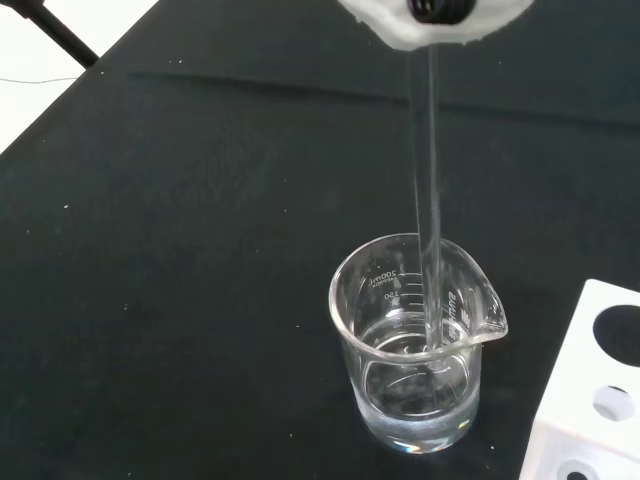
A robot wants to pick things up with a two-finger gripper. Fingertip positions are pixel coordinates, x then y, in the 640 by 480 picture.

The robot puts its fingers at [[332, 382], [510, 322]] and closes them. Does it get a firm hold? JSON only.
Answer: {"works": true}

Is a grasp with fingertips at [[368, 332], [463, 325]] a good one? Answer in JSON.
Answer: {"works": false, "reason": "too_narrow"}

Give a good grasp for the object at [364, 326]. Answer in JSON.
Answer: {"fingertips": [[319, 334], [515, 322]]}

